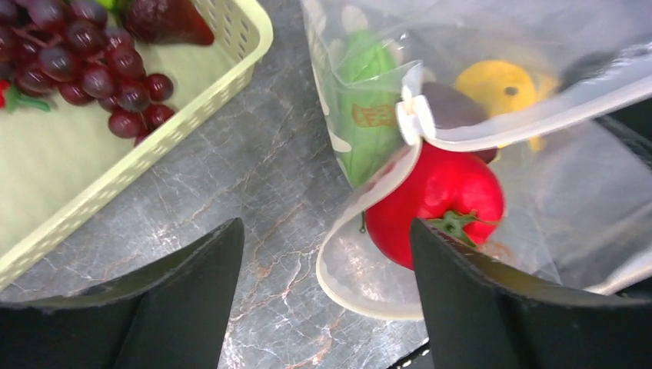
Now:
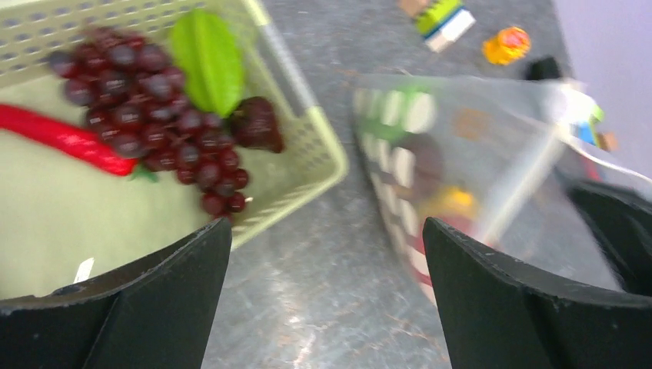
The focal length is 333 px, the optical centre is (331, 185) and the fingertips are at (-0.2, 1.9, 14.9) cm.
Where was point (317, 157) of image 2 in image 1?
[242, 32]
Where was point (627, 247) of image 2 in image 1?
out of view
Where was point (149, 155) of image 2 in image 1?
[12, 72]
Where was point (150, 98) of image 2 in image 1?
out of view
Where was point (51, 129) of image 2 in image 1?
out of view
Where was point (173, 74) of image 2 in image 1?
out of view
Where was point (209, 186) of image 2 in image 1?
[113, 102]
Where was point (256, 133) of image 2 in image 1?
[149, 14]
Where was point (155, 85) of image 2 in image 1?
out of view
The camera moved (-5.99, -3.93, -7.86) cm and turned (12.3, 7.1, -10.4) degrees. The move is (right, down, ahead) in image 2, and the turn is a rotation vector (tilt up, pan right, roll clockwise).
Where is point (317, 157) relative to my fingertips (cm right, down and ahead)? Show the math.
Match in image 1: (242, 32)
Lens distortion: small
Corrected for the turn = (242, 32) rotated by (-12.3, -7.1, 10.4) degrees = (227, 92)
Disparity in x = 227 - 317 = -90 px
Pixels from centre = 227 - 331 = -104 px
Depth = (focal length · move right - pixels from centre · move ahead) / disparity = (333 · (-5.99) - (-104) · (-7.86)) / (-90) = (-1994.67 - 817.44) / (-90) = -2812.11 / (-90) = 31.2 cm
Right of the camera = (x - centre x) · depth / focal length = (317 - 331) · 31.2 / 333 = -1.3 cm
Down from the camera = (y - centre y) · depth / focal length = (157 - 185) · 31.2 / 333 = -2.6 cm
From the fingertips = (right, down, depth) - fingertips = (-1.3, -2.6, 31.2) - (-0.2, 1.9, 14.9) = (-1.1, -4.5, 16.3) cm
If I closed now, would that point be between the fingertips? no
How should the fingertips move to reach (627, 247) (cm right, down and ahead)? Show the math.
Match in image 1: out of view, so can't triangulate
Depth by eye ≈ 21.5 cm
Right of the camera ≈ 19.3 cm
Down from the camera ≈ 4.0 cm
From the fingertips = (right, down, depth) - fingertips = (19.3, 4.0, 21.5) - (-0.2, 1.9, 14.9) = (19.5, 2.1, 6.6) cm
If I closed now, would that point be between the fingertips? no
